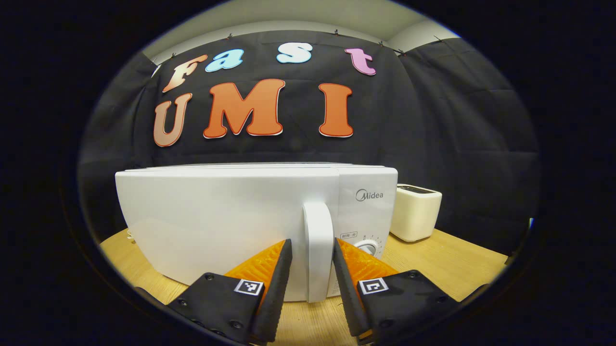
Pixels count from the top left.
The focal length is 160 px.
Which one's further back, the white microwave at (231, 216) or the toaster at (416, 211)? toaster
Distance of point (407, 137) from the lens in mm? 719
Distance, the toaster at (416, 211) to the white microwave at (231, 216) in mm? 386
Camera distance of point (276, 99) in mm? 607
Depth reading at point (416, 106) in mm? 718
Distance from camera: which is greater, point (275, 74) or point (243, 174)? point (275, 74)
